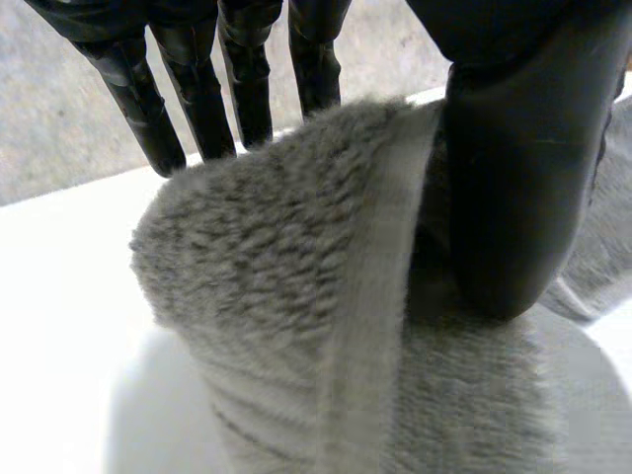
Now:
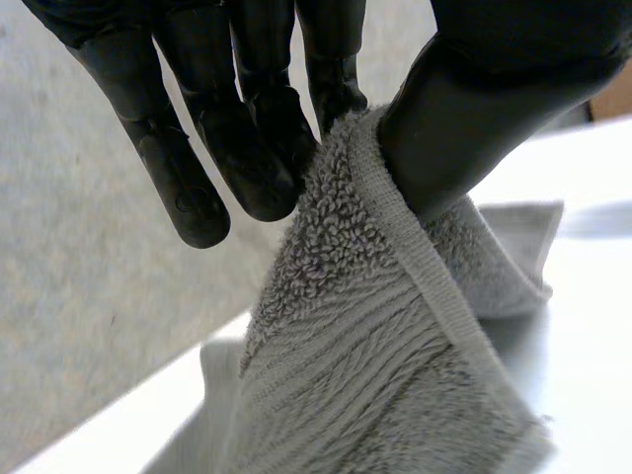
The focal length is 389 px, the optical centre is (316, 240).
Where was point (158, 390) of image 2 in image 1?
[95, 192]
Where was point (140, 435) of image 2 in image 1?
[66, 218]
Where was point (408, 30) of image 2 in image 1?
out of view
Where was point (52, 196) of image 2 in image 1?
out of view
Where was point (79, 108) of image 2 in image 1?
out of view
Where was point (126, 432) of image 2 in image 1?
[54, 214]
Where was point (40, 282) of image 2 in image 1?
out of view
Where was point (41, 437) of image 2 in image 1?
out of view
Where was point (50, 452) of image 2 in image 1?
out of view
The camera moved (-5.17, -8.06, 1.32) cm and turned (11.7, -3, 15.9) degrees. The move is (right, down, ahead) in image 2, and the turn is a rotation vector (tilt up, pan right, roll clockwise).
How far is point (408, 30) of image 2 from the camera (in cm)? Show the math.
In image 1: out of view, so can't triangulate
Depth by eye ≈ 83.6 cm
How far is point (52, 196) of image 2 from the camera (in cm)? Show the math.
In image 1: out of view, so can't triangulate
Depth by eye ≈ 50.8 cm
